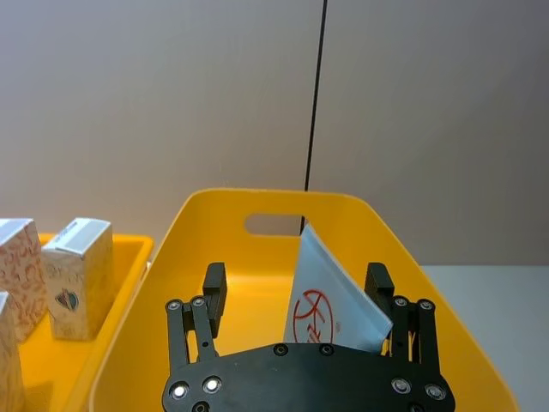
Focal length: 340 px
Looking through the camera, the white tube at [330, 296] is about 15.0 cm away.
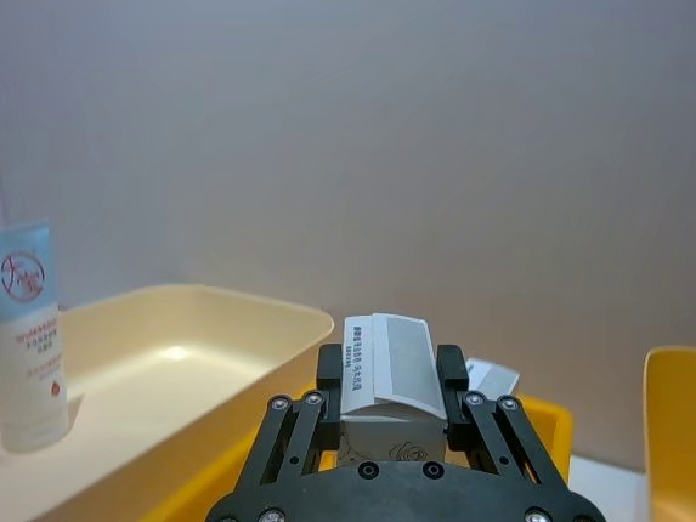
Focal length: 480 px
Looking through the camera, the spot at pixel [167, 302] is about 55.5 cm away.
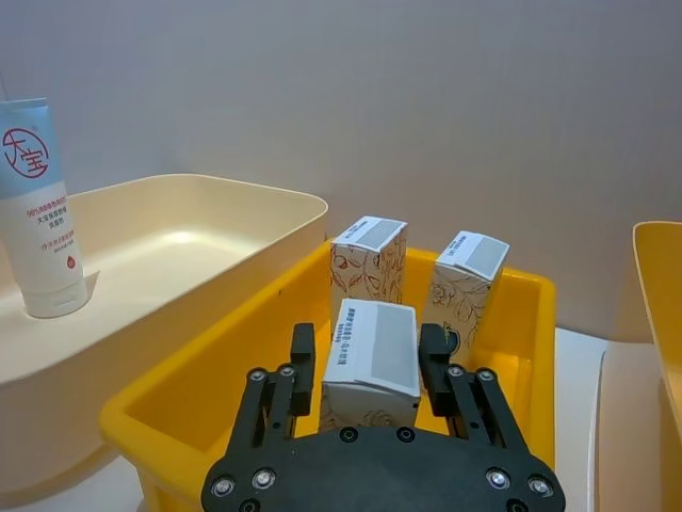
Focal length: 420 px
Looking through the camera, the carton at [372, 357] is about 15.9 cm away.
